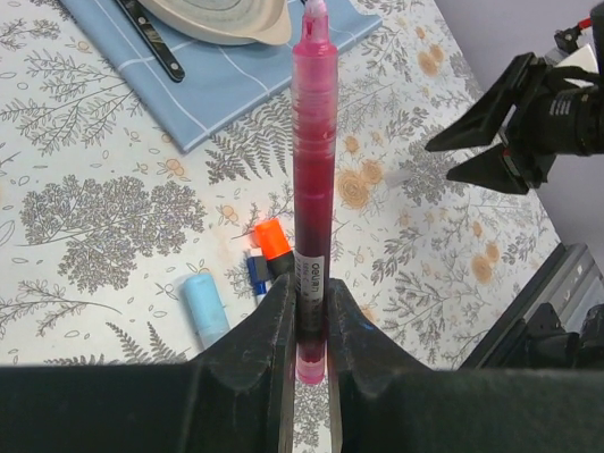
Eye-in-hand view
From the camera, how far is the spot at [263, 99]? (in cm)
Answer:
43.6 centimeters
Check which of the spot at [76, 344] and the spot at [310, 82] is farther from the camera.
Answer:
The spot at [76, 344]
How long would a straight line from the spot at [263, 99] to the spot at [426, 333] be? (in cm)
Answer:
29.9 centimeters
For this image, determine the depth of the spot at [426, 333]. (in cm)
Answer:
48.1 centimeters
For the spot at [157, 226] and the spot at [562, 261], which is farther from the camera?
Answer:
The spot at [562, 261]
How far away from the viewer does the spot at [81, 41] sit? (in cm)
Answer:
36.5 centimeters
